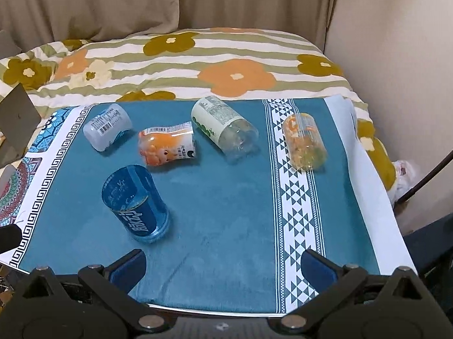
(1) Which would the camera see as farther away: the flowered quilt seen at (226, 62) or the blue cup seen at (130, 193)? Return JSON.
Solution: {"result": "flowered quilt"}
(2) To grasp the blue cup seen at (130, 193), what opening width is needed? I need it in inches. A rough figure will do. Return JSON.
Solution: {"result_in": 2}
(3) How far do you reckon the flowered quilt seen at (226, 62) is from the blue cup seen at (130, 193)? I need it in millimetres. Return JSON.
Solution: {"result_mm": 834}
